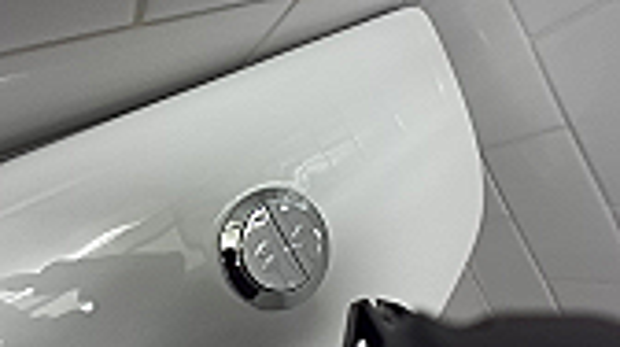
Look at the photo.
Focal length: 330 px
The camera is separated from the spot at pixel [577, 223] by 12.0 inches.
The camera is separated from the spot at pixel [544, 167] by 12.1 inches.
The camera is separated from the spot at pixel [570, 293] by 13.4 inches.
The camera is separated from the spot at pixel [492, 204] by 14.1 inches.
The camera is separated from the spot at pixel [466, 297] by 17.5 inches.
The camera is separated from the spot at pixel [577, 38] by 9.9 inches.
